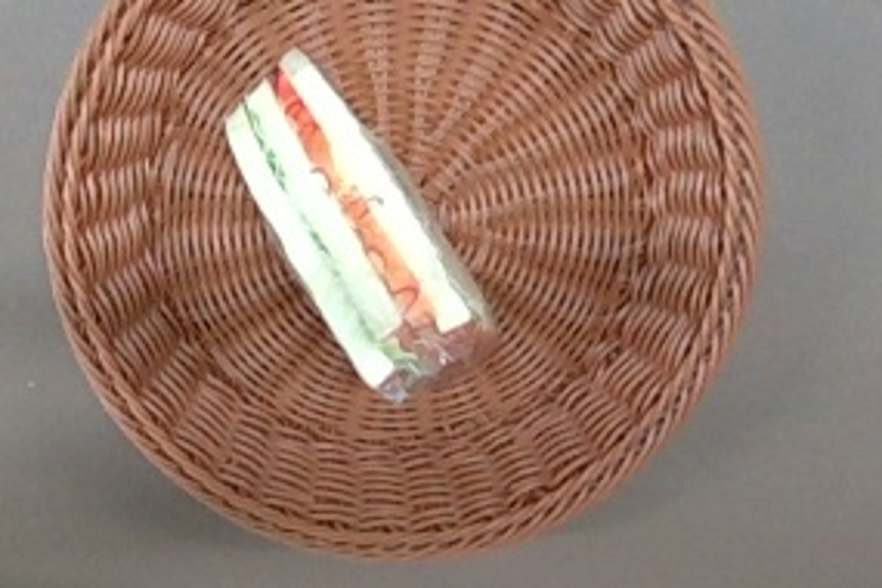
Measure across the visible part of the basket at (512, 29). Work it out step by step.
Real size ≈ 28.8 cm
Opposite edges: (47, 199), (759, 199)
Size in pixels = 759 - 47 = 712 px
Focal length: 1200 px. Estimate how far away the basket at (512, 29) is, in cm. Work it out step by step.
Distance = focal length × real size / size in pixels = 1200 × 28.8 / 712 = 48.5 cm
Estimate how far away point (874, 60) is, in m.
0.516
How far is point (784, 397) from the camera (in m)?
0.566
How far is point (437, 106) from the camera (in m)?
0.504
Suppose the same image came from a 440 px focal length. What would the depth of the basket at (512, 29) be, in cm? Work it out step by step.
Distance = focal length × real size / size in pixels = 440 × 28.8 / 712 = 17.8 cm
